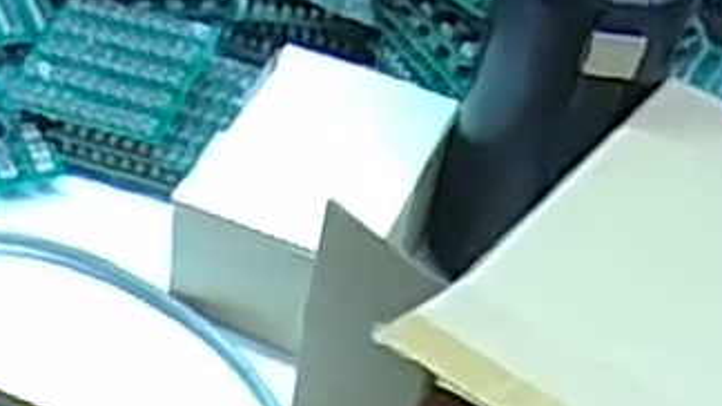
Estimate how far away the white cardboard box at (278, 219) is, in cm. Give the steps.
Opposite edges: (383, 73), (206, 313)
True size ≈ 13.3 cm
Size in the image = √((383 - 206)² + (313 - 73)²) = 298 px
Focal length ≈ 1440 px
Distance from the camera = focal length · true size / size in the image = 1440 · 13.3 / 298 = 64.3 cm
